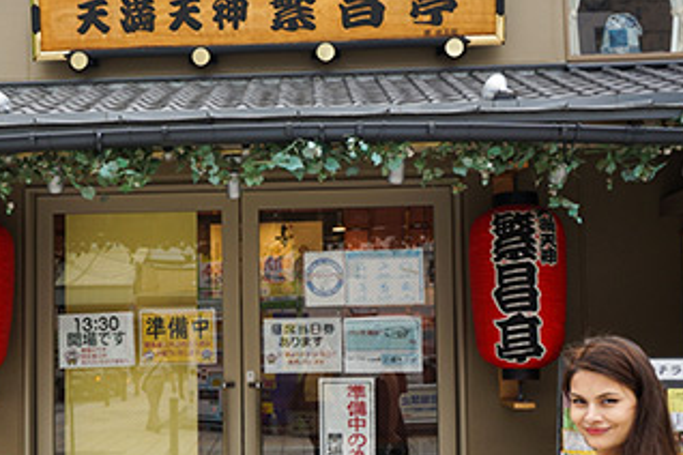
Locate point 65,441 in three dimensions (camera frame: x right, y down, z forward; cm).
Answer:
(-204, 158, 650)

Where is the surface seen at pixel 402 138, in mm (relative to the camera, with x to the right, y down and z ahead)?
(309, -467, 4961)

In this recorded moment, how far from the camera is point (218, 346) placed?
6565 mm

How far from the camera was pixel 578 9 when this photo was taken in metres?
7.21

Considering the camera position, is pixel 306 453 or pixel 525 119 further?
pixel 306 453

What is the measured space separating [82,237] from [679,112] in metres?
4.01

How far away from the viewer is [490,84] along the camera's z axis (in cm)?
548

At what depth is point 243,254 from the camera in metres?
6.62

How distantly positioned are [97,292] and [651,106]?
387cm

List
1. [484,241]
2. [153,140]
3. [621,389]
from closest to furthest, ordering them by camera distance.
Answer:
[621,389] → [153,140] → [484,241]

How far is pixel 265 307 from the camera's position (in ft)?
21.7

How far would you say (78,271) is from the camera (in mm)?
6579

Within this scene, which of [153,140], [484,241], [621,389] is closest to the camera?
[621,389]

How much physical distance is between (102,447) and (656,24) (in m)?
5.15

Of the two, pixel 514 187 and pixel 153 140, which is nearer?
pixel 153 140

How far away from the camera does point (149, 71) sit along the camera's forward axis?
6.87 metres

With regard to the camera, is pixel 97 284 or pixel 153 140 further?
pixel 97 284

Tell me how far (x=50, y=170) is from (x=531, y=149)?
9.22ft

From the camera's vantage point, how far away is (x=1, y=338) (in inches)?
233

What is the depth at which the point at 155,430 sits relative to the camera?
6.53 metres

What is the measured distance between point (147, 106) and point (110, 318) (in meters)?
1.83

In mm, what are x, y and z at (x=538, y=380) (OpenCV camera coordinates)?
(1324, 1060, 6479)

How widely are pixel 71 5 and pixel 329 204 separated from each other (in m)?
2.49
